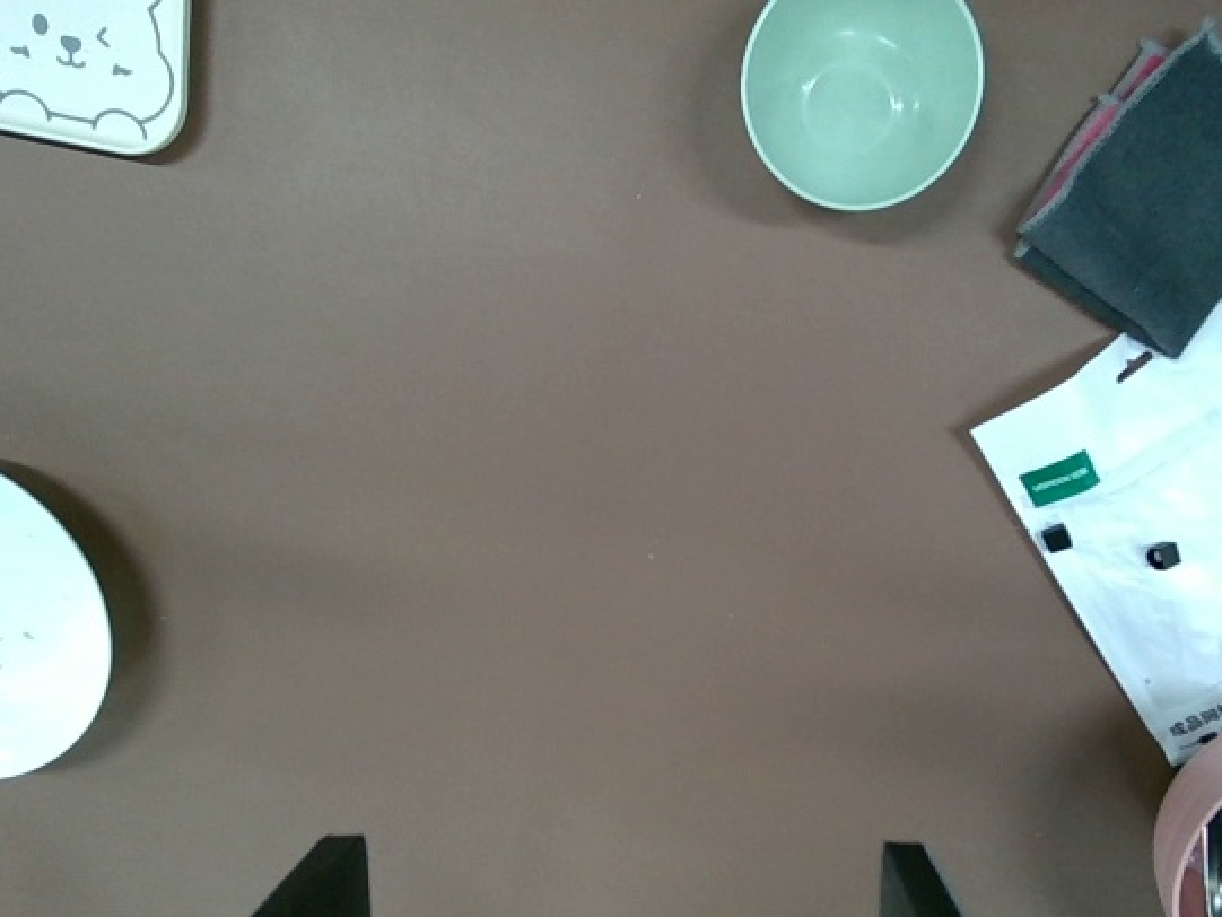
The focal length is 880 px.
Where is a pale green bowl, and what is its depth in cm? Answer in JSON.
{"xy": [861, 91], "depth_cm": 47.2}
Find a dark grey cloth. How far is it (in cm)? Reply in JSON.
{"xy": [1168, 204], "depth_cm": 47.6}
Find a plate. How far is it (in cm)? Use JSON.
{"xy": [35, 610], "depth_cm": 57.3}
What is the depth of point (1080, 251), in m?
0.48
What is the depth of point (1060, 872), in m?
0.59
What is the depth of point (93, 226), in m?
0.52
